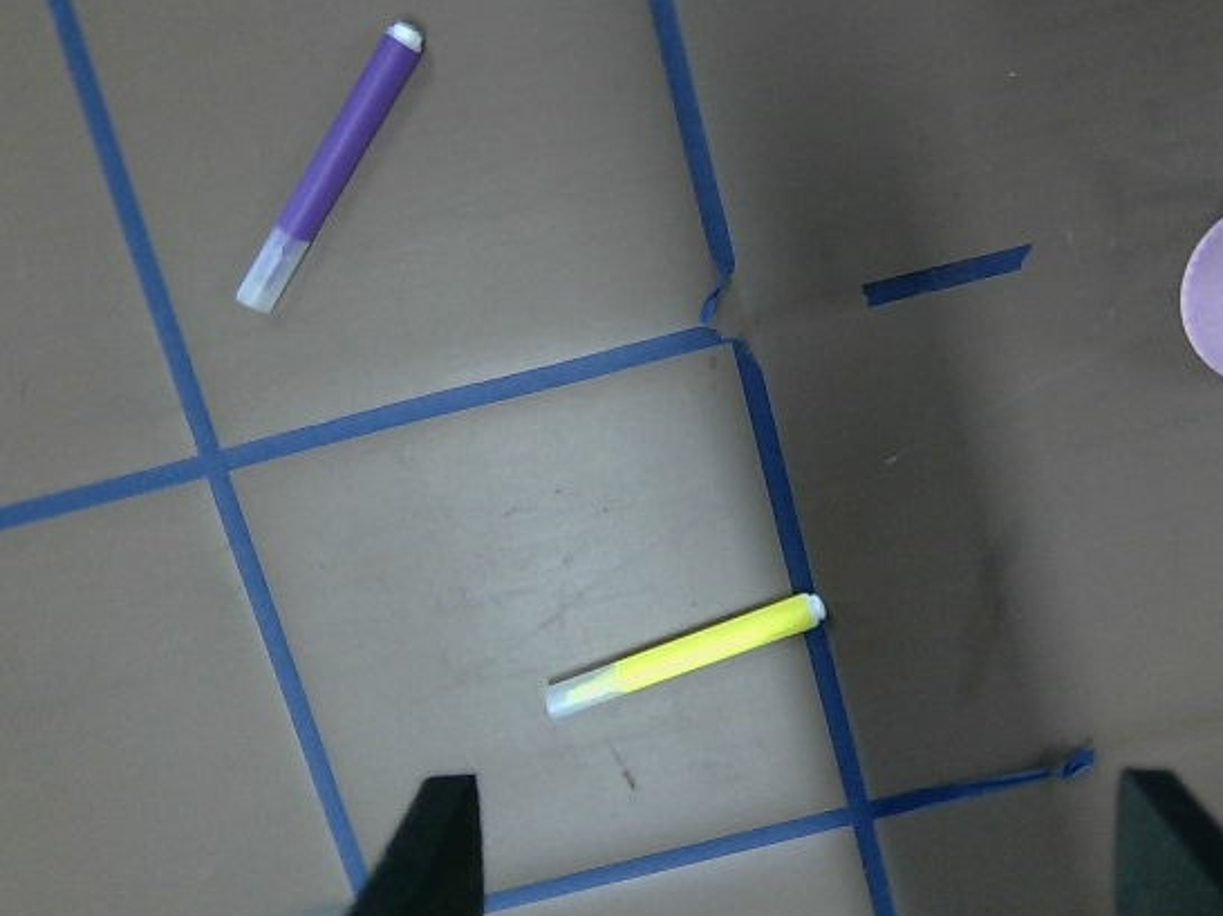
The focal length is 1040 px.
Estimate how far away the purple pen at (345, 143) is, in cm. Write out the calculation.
Physical span ≈ 13.7 cm
Opposite edges: (250, 306), (414, 25)
Span in the image = √((414 - 250)² + (306 - 25)²) = 325 px
Depth = focal length · physical span / span in the image = 1040 · 13.7 / 325 = 43.8 cm
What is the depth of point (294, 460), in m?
0.458
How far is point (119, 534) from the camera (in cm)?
46.2
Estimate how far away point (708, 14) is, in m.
0.429
